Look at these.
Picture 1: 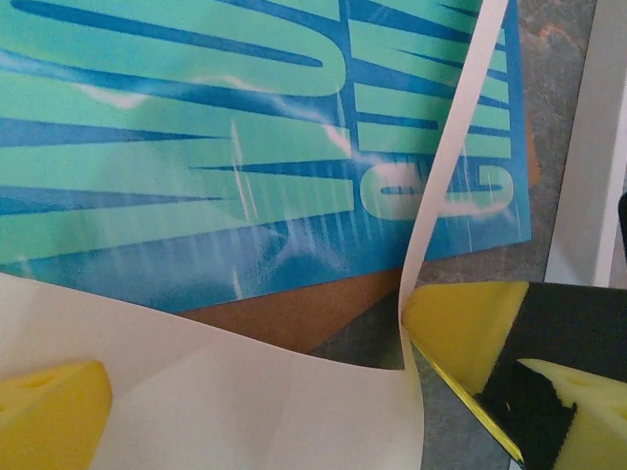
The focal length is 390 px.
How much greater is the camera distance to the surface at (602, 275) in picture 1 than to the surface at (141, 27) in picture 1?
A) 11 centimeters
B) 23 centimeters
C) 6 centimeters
A
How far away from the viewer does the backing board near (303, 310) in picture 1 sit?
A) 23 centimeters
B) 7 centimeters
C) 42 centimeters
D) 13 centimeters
D
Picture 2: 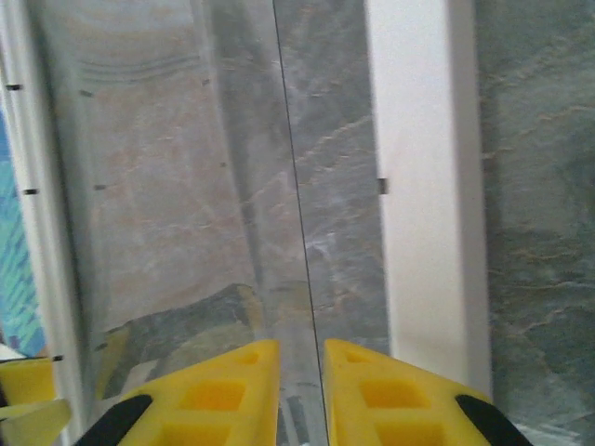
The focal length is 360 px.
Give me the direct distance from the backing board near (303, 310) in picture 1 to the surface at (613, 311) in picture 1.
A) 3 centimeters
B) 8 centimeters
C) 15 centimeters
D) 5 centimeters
B
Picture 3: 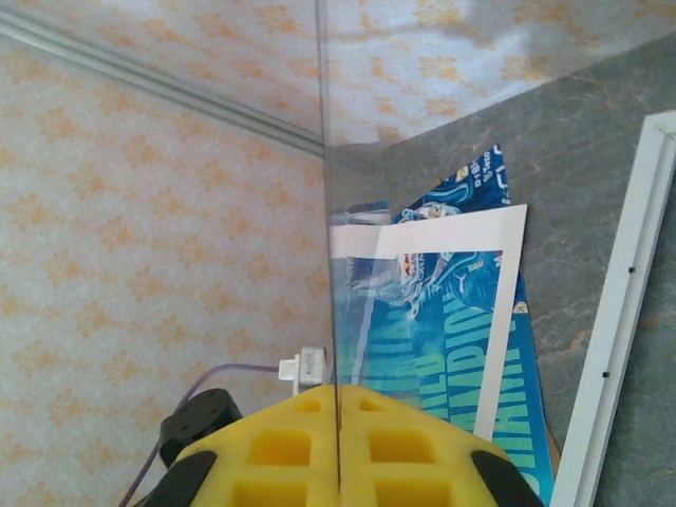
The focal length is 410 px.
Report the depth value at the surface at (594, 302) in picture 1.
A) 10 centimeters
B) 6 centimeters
A
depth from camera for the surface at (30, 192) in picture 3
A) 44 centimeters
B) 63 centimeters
B
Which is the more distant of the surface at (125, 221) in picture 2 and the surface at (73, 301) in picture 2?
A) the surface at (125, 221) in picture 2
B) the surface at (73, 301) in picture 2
B
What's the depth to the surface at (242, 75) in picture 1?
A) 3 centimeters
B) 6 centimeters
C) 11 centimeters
C
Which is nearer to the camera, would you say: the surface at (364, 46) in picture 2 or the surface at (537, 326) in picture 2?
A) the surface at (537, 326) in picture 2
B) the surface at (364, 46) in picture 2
A
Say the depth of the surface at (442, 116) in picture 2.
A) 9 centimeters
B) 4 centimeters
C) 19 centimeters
A
